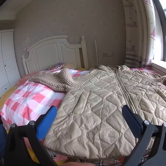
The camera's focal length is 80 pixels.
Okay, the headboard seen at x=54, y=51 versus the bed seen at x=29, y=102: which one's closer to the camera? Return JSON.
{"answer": "bed"}

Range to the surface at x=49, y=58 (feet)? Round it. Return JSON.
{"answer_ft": 5}

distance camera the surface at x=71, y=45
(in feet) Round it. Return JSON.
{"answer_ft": 4}

